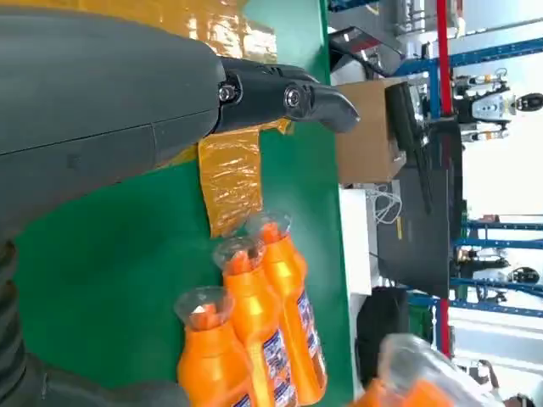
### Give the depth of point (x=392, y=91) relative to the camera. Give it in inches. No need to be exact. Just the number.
28

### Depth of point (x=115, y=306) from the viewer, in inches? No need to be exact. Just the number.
13

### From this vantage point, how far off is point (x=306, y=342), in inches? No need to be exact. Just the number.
20

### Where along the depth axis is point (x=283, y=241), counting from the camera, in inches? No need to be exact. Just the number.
19

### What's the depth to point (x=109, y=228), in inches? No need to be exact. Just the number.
12

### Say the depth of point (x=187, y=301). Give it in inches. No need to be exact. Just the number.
14

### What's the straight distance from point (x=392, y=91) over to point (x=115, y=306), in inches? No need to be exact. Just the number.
24

